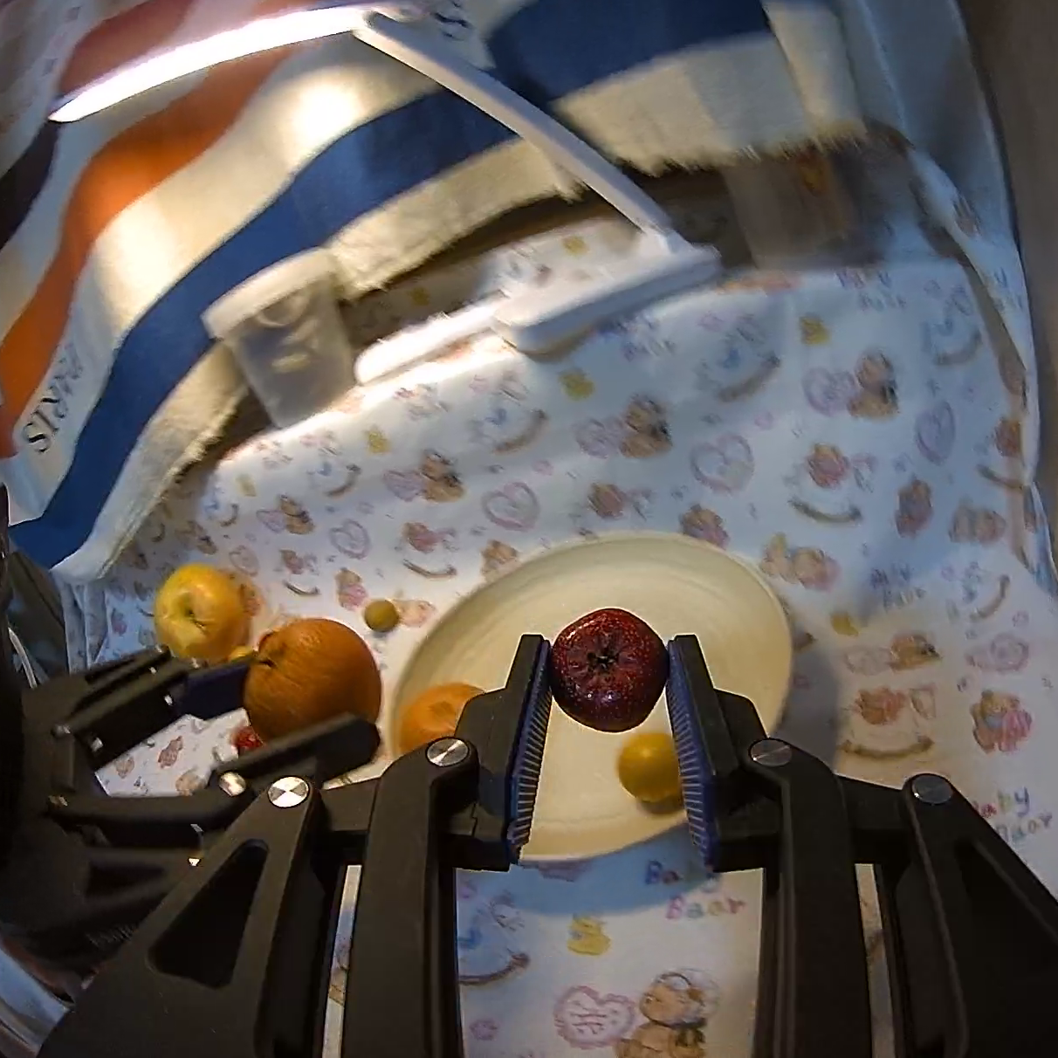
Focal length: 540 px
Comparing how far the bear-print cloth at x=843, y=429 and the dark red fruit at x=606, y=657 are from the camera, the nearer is the dark red fruit.
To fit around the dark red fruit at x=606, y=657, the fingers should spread 1.0 inches.
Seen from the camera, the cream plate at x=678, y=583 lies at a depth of 11.4 inches.
